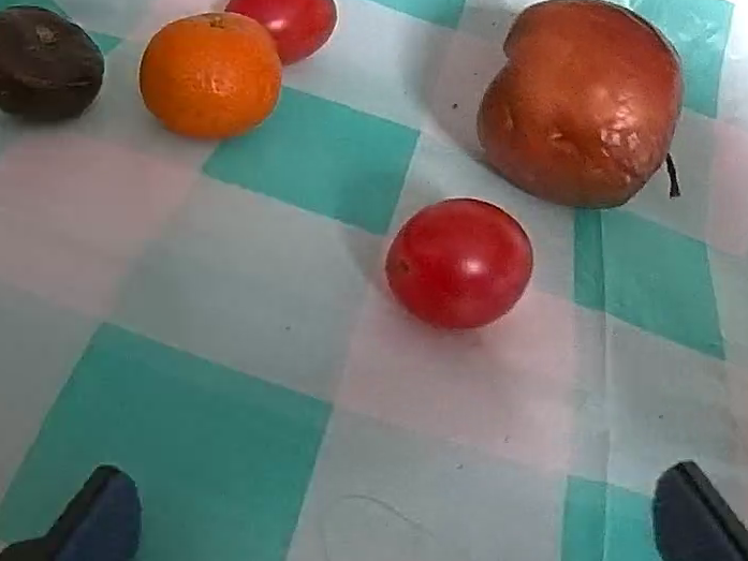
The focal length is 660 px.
Input: Stitching this image onto the right end of a panorama, would the teal-and-white checked cloth at [187, 424] sit nearer the stitch line than the far edge?
Output: yes
Input: If the red tomato at [457, 263] were nudged slightly rightward in the image, would it get farther sideways from the tangerine at [210, 74]?
Output: yes
Input: Starting above the dark brown fruit at [39, 61], does the gripper need to move left in the image to reach the tangerine at [210, 74]?
Output: no
Input: To push the dark brown fruit at [39, 61] toward the red tomato at [457, 263], which side of the dark brown fruit at [39, 61] does my hand go on, right or left, from the camera's view?
Output: left
Input: To put the teal-and-white checked cloth at [187, 424] dead centre, is aiming the camera a bit more to the right the correct fix?
Output: no
